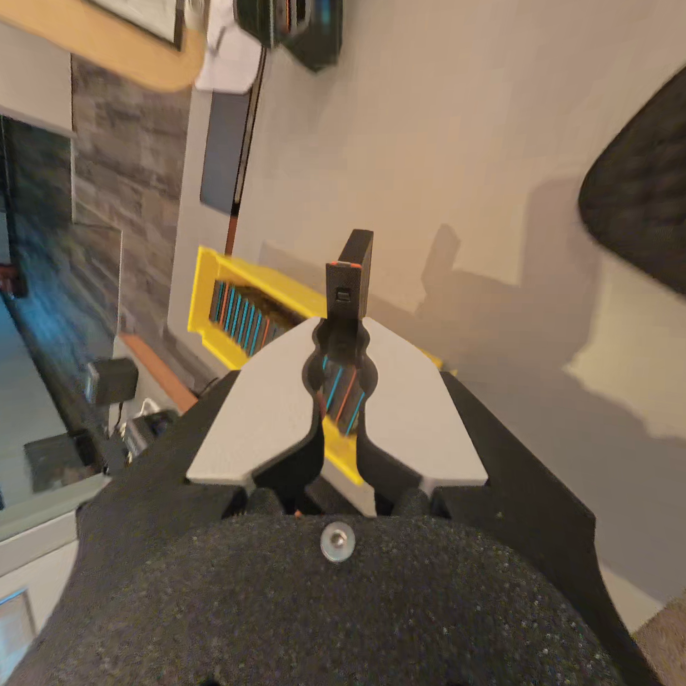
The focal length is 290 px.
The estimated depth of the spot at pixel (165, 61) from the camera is 29.3 centimetres.
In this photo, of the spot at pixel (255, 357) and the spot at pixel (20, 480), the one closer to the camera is the spot at pixel (255, 357).
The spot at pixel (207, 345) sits 34.0 centimetres from the camera.
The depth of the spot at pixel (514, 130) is 22.9 centimetres.
